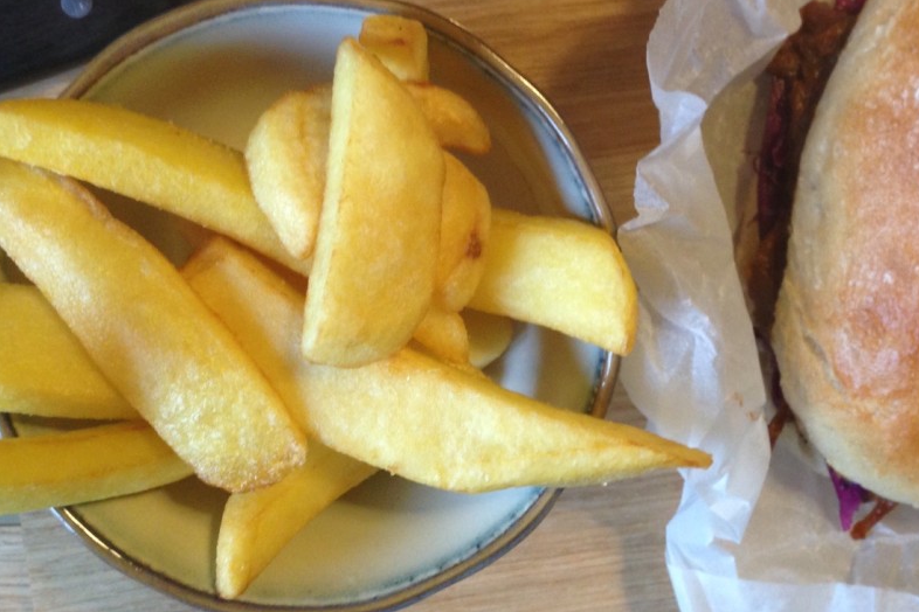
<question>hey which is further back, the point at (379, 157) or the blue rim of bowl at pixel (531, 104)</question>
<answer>the blue rim of bowl at pixel (531, 104)</answer>
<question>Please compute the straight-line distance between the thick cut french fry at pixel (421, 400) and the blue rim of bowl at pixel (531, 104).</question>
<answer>5.7 cm</answer>
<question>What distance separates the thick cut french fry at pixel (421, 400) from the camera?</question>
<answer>19.0 cm</answer>
